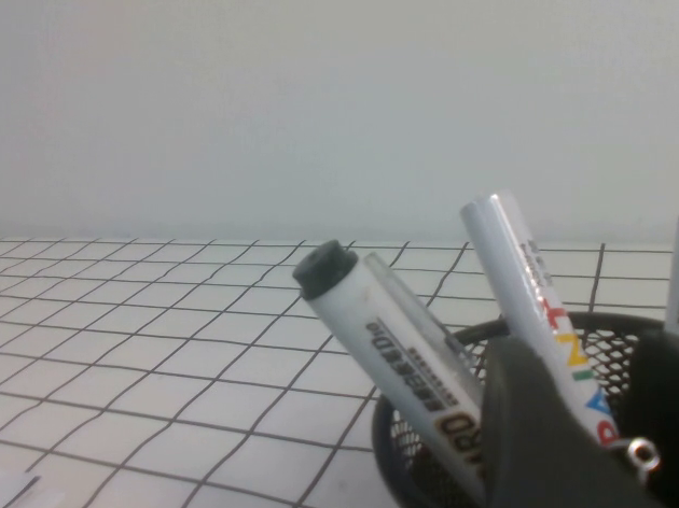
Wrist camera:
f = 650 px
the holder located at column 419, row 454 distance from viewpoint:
15.9 centimeters
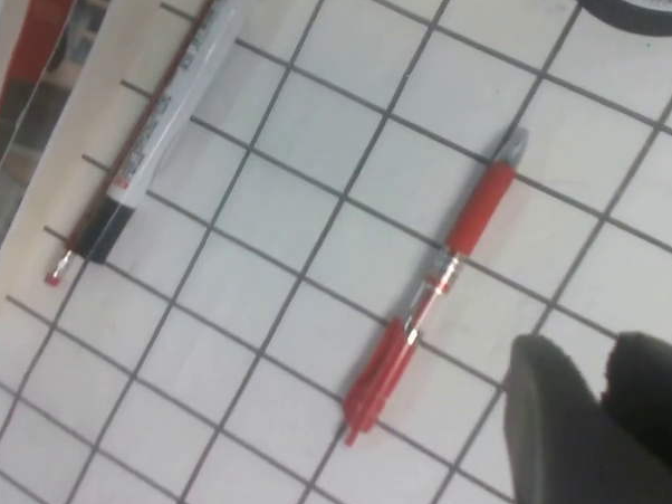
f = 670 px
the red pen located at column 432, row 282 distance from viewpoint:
28.2 centimeters
